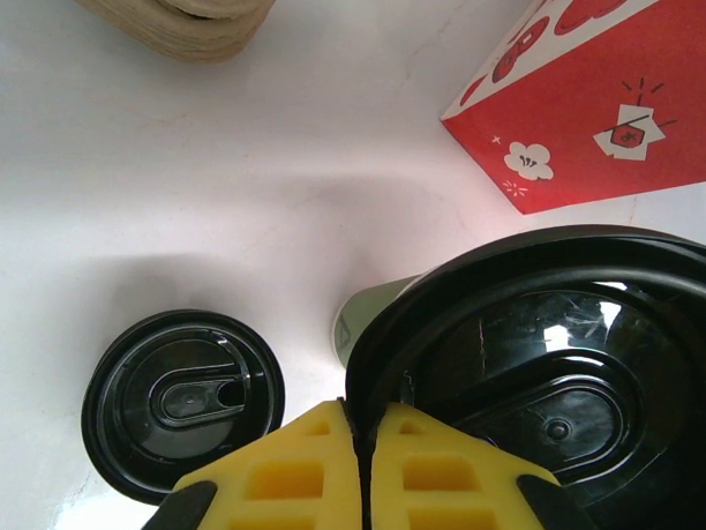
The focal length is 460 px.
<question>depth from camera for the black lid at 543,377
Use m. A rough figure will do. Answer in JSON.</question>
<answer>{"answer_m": 0.10}</answer>
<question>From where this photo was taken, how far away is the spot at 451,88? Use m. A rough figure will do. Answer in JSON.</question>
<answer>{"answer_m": 0.36}</answer>
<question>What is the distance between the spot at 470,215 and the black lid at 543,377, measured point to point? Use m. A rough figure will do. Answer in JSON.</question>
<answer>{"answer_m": 0.27}</answer>
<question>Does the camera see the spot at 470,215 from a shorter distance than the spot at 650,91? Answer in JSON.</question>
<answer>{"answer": false}</answer>
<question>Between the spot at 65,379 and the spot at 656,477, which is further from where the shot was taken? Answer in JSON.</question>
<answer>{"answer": "spot at 65,379"}</answer>
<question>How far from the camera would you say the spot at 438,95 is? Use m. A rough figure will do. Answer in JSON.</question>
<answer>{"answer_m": 0.35}</answer>
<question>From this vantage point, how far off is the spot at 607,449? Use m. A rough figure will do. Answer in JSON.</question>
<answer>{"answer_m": 0.11}</answer>
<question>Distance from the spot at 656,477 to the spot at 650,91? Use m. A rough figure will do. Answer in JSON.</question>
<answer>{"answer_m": 0.20}</answer>
